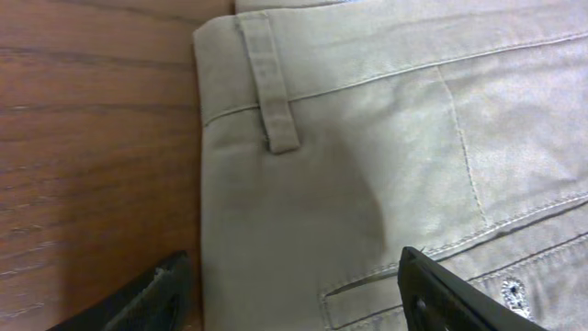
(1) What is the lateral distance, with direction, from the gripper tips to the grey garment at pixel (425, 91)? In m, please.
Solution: Right 0.054 metres.
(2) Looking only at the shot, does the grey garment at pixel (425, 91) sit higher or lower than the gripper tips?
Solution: Higher.
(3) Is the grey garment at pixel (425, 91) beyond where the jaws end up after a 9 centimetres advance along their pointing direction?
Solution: No.
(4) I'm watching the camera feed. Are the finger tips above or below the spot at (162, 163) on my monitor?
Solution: Below.
